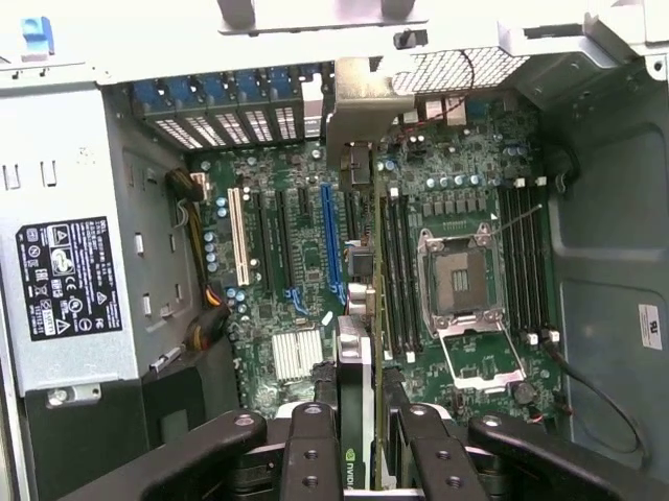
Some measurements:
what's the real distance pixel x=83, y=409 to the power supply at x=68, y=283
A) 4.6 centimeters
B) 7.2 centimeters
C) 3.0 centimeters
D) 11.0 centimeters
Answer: B)
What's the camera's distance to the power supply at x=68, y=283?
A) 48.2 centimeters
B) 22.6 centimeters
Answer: B)
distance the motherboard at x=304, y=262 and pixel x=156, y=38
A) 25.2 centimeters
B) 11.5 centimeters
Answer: A)
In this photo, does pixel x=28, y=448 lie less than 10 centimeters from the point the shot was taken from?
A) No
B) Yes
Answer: A)
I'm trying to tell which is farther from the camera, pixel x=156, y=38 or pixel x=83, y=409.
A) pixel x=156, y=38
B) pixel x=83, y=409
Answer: A)
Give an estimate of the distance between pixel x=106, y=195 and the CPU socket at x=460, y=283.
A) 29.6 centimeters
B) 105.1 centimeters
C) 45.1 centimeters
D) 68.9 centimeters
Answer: A)
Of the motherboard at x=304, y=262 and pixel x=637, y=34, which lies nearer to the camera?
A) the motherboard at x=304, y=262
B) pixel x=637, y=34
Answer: B)
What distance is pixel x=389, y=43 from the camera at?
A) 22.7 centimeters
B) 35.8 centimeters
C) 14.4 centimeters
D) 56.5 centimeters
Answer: A)
